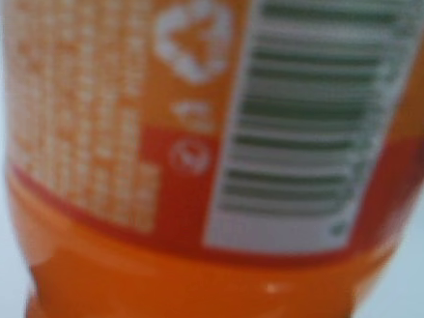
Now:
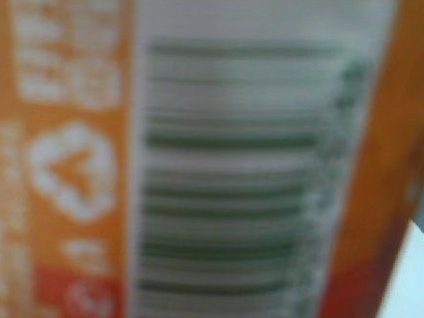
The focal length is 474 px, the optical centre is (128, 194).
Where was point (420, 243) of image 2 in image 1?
out of view
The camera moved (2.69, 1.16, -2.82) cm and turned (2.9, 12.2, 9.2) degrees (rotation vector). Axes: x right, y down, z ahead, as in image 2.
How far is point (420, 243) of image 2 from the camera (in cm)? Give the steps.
Match in image 1: out of view, so can't triangulate
Estimated depth ≈ 29.4 cm
